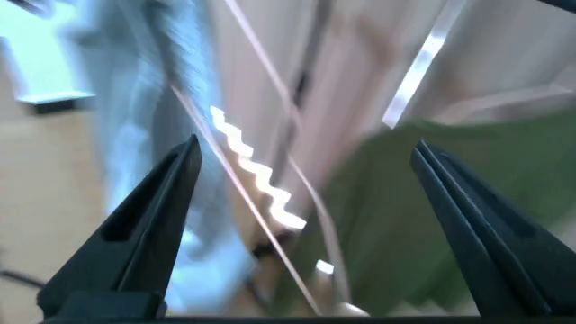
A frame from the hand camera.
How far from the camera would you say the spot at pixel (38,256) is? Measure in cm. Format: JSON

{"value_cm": 111.8}

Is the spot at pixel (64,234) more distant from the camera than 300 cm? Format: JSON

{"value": false}

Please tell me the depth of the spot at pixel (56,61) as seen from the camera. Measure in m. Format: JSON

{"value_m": 1.618}

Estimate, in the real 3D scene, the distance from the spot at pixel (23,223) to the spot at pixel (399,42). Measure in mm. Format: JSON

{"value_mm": 1536}

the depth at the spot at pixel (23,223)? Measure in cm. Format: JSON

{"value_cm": 120.6}

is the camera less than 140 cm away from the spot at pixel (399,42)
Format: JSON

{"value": true}

